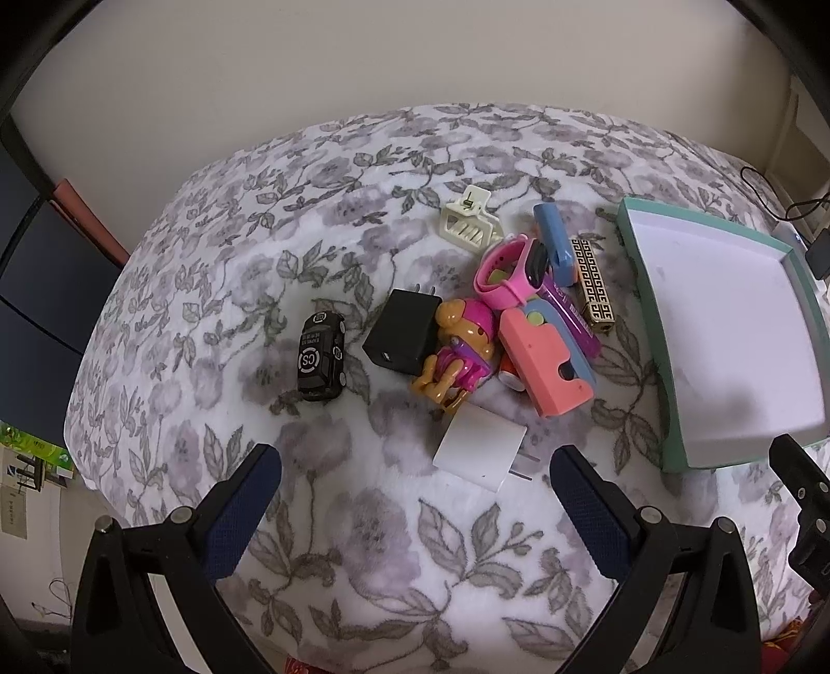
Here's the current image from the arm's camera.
Using the black toy car as the anchor, say whether the pink watch is right or left of it in the image. -> Right
Assess: is the black toy car too wide for a finger spread of 2.3 cm? Yes or no? -> Yes
Given the location of the black charger at pixel (402, 338), what camera-frame translation (left/right, up/down, forward/back) would bring the black toy car at pixel (321, 380) to it? A rough figure will do. -> 6 cm right, then 3 cm up, then 1 cm back
